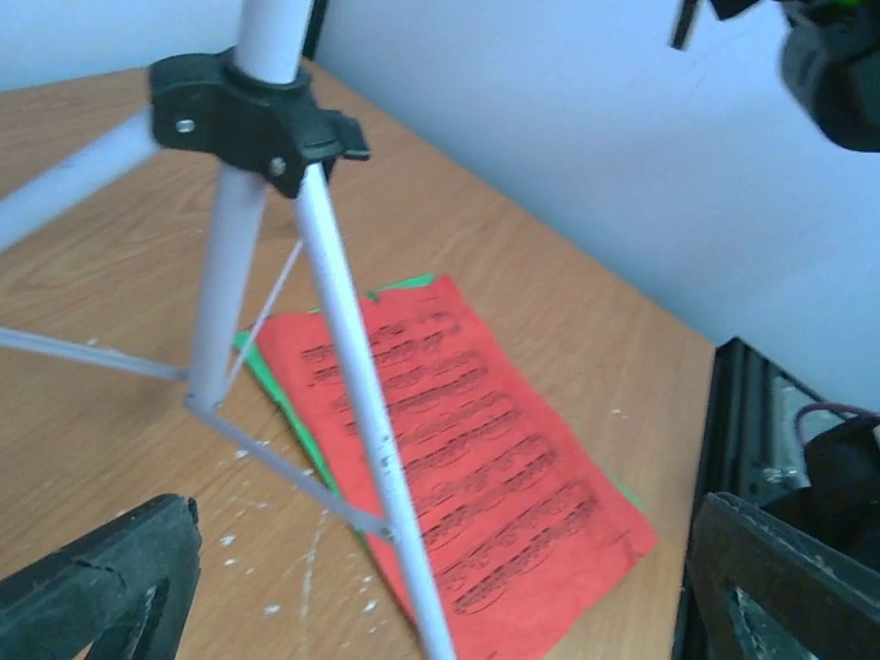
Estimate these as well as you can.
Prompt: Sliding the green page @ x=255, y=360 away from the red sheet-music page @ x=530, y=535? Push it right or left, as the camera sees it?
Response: Left.

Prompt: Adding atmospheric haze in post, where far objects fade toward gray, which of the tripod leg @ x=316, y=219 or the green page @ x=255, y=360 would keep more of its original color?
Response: The tripod leg.

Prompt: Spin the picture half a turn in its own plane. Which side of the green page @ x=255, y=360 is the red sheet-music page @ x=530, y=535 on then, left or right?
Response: Left.

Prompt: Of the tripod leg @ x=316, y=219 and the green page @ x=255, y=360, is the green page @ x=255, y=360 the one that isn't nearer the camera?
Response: Yes.

